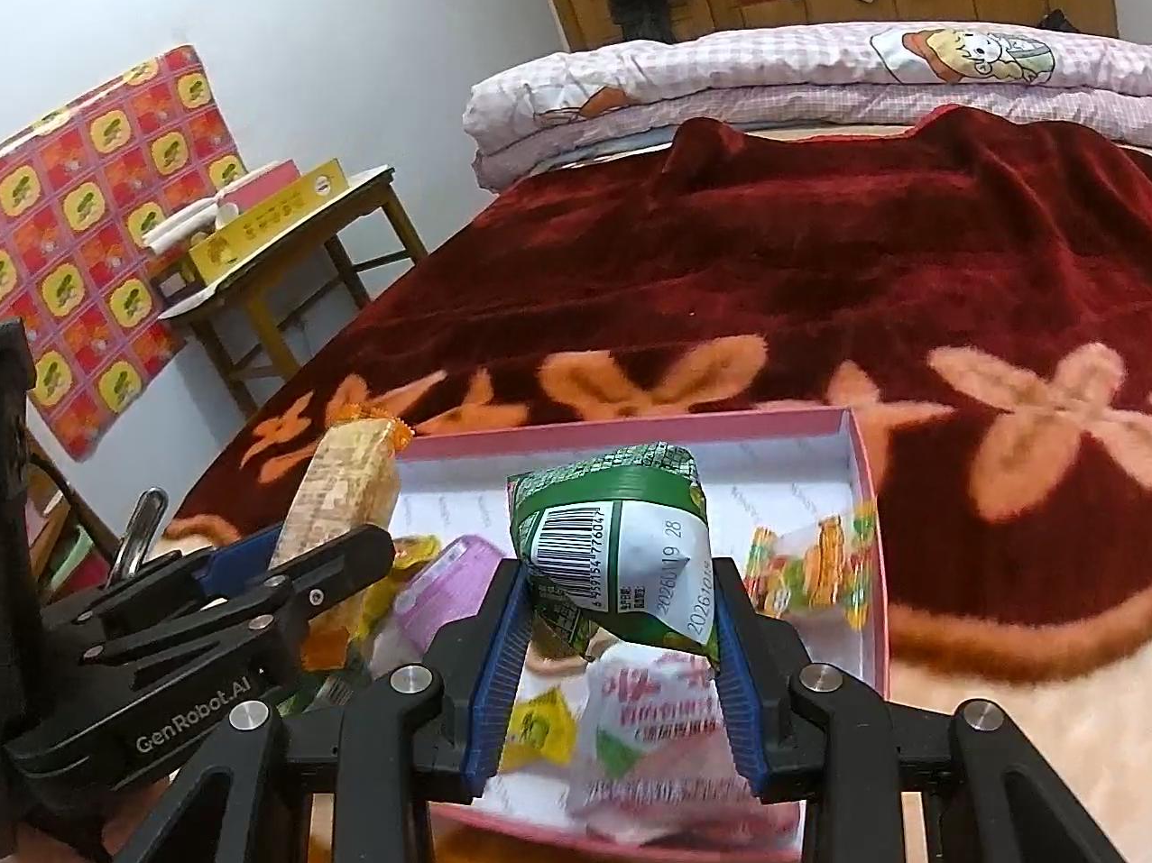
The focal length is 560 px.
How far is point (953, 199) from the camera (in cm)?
43.5
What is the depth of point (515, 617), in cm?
9.9
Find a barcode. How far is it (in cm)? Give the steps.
Pixel: (573, 551)
Endpoints: (567, 507), (567, 595)
Apparent size = 595 − 507 = 88 px
Physical size ≈ 1.8 cm
Depth = focal length × physical size ÷ apparent size = 560 × 1.8 ÷ 88 = 11.5 cm
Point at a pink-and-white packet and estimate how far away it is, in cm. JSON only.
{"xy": [665, 737], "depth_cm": 14.8}
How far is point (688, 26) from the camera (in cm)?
250.5
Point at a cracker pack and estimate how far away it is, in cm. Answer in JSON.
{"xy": [345, 491], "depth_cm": 17.5}
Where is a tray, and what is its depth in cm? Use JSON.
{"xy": [740, 455], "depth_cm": 24.6}
